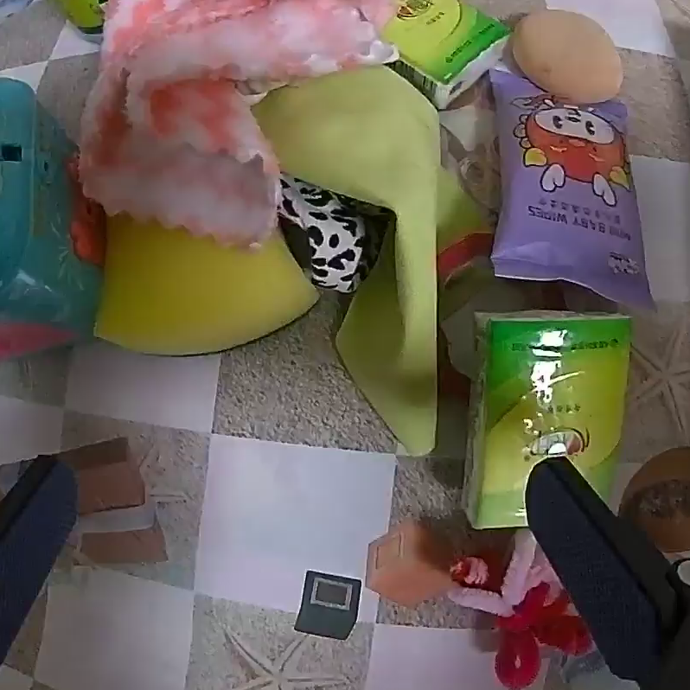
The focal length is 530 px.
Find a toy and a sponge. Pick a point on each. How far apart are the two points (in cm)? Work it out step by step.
Toy: pixel (336, 243), depth ≈ 15.8 cm
Sponge: pixel (189, 295), depth ≈ 16.9 cm
Offset across the image ≈ 4.9 cm
Depth offset = 16.9 - 15.8 = 1.1 cm
Straight-line distance = sqrt(offset across the image^2 + depth offset^2) = sqrt(4.9^2 + 1.1^2) = 5.0 cm
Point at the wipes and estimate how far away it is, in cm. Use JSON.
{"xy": [570, 182], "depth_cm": 16.4}
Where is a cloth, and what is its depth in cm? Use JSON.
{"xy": [397, 239], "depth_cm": 13.6}
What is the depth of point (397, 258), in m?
0.139
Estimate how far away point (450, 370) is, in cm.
17.7
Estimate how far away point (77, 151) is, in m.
0.175
